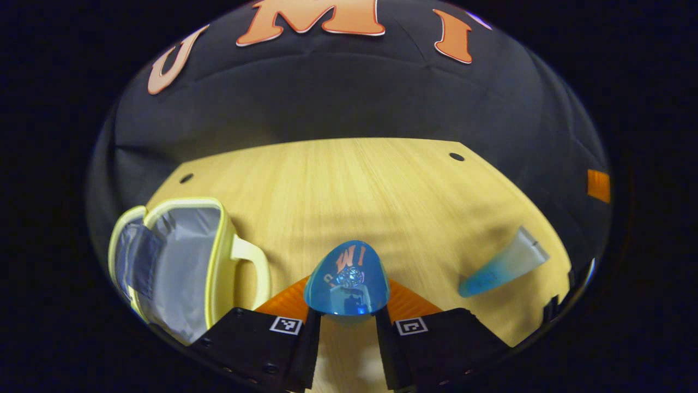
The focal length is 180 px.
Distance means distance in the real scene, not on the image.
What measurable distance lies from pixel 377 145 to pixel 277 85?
348mm

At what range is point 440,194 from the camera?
32.1 centimetres

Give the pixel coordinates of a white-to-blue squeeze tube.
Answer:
[504, 263]

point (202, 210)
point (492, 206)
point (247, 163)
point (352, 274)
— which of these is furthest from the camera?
point (247, 163)

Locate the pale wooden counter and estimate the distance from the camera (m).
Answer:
[349, 186], 0.334 m

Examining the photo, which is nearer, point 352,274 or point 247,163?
point 352,274

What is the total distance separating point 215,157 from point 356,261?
0.624 m

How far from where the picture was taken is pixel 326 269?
0.099m

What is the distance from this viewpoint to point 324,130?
0.479 m

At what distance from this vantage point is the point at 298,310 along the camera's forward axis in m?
0.078

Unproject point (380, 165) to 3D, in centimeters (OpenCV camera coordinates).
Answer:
(7.7, -9.0, 39.8)

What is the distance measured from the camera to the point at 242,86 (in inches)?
12.25

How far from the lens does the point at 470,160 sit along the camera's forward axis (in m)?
0.447

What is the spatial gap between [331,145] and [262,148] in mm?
223

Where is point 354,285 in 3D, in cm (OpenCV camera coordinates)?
(0.4, 5.6, 8.9)

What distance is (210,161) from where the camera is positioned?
442mm

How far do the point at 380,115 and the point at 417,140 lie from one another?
6.52 inches

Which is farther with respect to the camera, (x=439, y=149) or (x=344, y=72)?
(x=439, y=149)

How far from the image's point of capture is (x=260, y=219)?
267 millimetres
